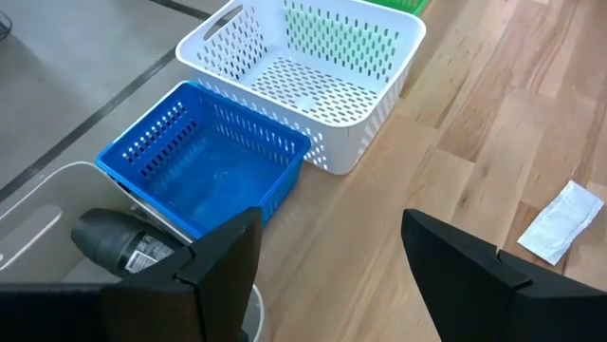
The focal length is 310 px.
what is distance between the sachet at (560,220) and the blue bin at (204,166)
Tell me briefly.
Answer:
I'd say 32 centimeters.
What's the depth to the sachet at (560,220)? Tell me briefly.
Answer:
25 centimeters from the camera.
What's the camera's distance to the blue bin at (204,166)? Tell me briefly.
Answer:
Roughly 31 centimeters from the viewpoint.
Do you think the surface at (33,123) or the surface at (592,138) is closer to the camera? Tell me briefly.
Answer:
The surface at (592,138) is nearer.
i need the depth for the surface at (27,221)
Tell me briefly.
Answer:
22 centimeters or so.
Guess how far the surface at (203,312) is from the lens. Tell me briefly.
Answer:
The depth is 6 centimeters.
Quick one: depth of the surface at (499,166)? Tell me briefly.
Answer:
Roughly 28 centimeters.
